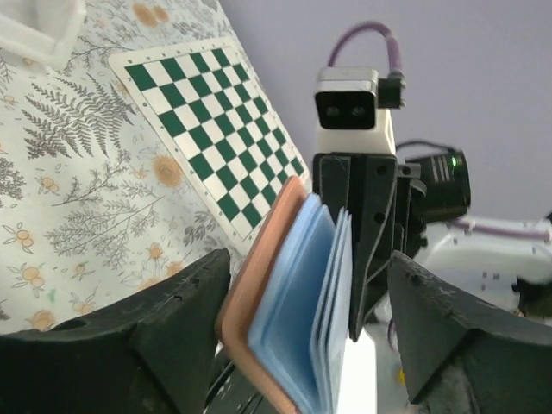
Could you check which is nearer to the camera, point x=285, y=286 or point x=346, y=39? point x=285, y=286
closer to camera: point x=155, y=185 or point x=153, y=379? point x=153, y=379
Depth reading at point x=447, y=173 (cm)? Roughly is fine. Leave out the unit. 31
What's the camera depth reading for point x=482, y=124 (cm)? Roughly is fine. Leave out the unit. 68
